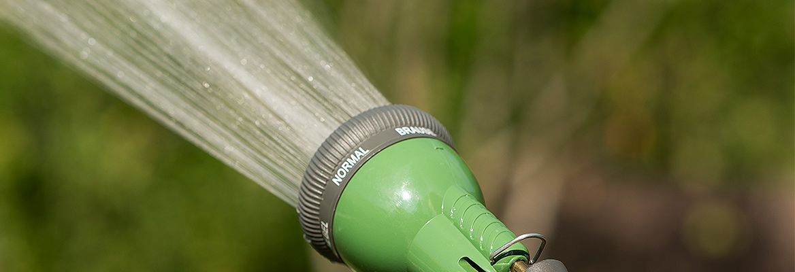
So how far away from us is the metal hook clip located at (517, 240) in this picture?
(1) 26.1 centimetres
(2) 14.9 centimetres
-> (1) 26.1 centimetres
